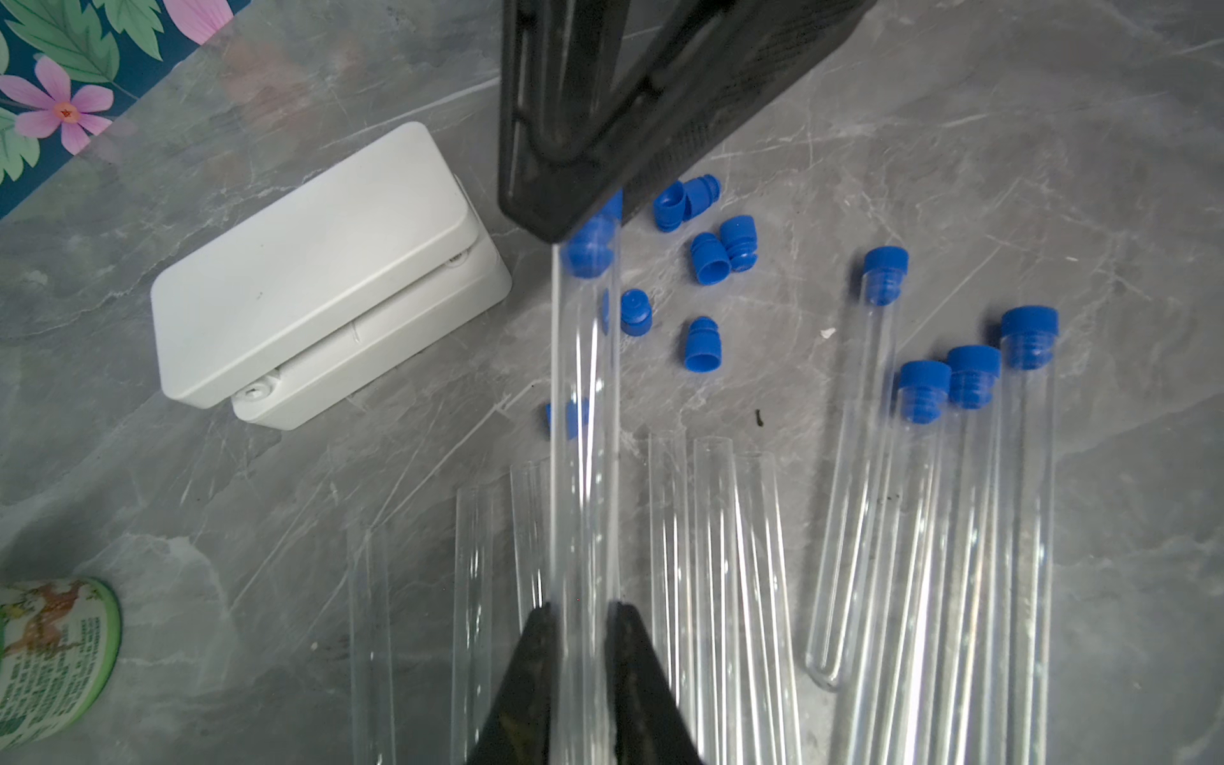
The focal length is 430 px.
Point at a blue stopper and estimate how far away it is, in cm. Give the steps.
Location: (703, 349)
Edges: (703, 317), (703, 372)
Size in pixels = 372 - 317 = 55 px
True size ≈ 2.3 cm
Depth = focal length * true size / size in pixels = 430 * 2.3 / 55 = 18.0 cm
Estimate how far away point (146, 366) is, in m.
0.25
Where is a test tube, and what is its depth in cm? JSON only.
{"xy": [886, 264], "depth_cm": 17.5}
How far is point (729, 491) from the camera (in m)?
0.17
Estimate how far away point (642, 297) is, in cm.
18.7
